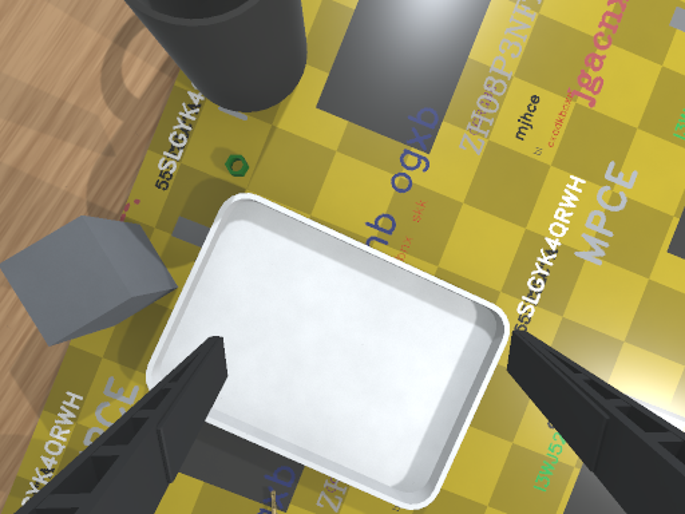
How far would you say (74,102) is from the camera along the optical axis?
0.219m

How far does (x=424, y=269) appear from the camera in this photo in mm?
224

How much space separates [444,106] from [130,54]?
0.718 feet

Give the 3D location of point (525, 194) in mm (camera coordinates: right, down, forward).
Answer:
(128, -44, 225)

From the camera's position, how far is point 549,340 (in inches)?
8.89

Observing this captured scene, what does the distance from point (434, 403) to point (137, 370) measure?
0.671 ft

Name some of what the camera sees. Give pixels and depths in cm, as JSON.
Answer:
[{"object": "cube", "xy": [87, 277], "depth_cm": 16.9}, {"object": "tray", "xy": [335, 350], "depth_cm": 21.9}, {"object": "nut", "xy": [230, 165], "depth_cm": 21.7}]

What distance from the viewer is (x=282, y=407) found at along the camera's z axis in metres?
0.219

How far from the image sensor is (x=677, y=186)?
0.227 metres

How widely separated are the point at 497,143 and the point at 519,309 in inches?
4.61

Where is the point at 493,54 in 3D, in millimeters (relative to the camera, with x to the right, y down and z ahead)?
(105, -141, 224)

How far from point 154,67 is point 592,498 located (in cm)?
42.8

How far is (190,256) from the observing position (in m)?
0.220

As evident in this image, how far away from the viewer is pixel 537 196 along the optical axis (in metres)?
0.225

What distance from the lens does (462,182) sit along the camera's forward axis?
22.4cm
